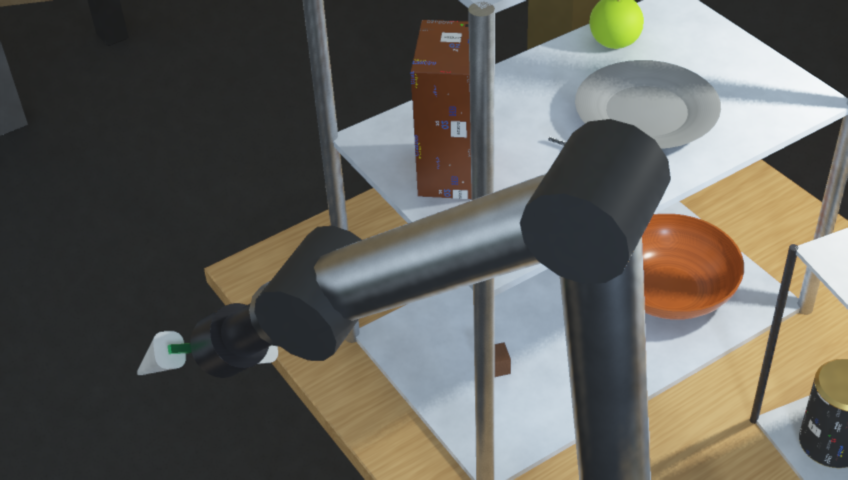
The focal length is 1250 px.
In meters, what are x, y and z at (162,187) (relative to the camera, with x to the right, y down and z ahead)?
(-0.646, -0.130, 3.097)

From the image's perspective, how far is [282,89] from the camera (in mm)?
3367

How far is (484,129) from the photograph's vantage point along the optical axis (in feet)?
3.382

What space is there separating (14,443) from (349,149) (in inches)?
59.19

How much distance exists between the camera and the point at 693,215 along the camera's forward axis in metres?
1.715

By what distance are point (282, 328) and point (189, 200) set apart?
2108 millimetres

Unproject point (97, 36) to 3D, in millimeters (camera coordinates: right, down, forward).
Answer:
(-933, -581, 3581)

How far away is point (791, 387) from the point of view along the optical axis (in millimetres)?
1505

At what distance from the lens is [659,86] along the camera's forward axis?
139.6 cm

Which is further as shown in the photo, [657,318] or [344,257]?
[657,318]

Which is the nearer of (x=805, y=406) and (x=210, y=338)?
(x=210, y=338)

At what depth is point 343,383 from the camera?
1536 mm

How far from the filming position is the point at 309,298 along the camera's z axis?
0.972 metres

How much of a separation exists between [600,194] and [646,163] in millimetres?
52

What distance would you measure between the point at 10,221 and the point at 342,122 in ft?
2.820

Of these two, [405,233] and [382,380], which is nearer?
[405,233]

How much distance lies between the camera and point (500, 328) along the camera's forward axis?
157.9cm
